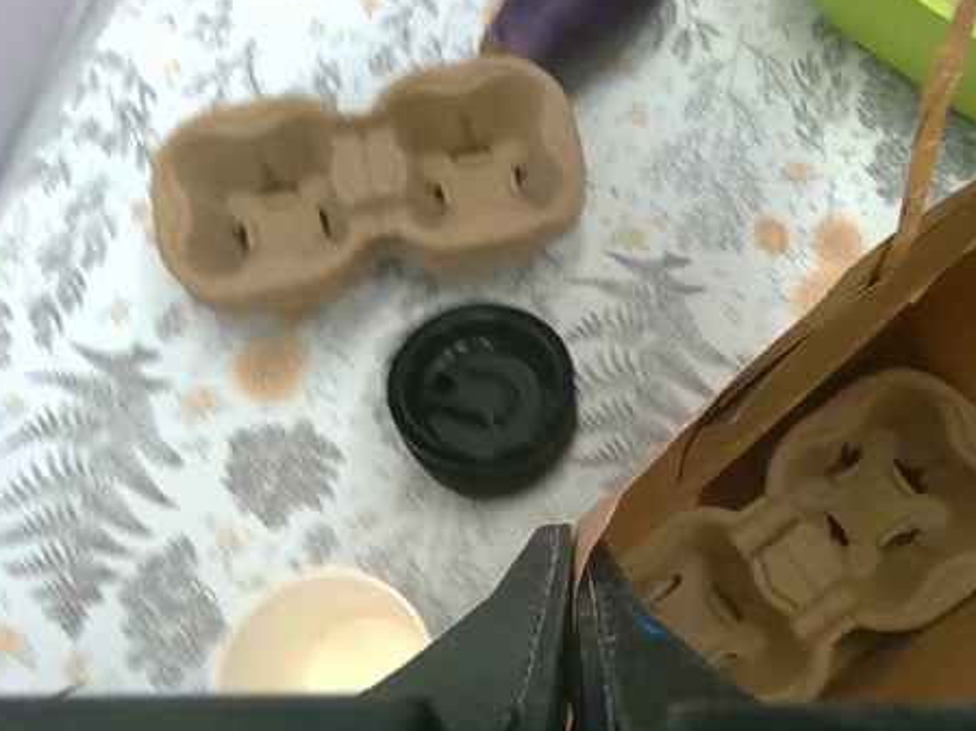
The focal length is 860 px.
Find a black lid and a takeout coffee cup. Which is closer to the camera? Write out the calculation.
Black lid: pixel (479, 388), depth ≈ 42.1 cm
Takeout coffee cup: pixel (333, 627), depth ≈ 33.7 cm
Compare the depths: 33.7 < 42.1
Closer: takeout coffee cup
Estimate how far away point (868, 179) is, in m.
0.503
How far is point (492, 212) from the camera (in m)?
0.465
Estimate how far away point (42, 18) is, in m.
0.501
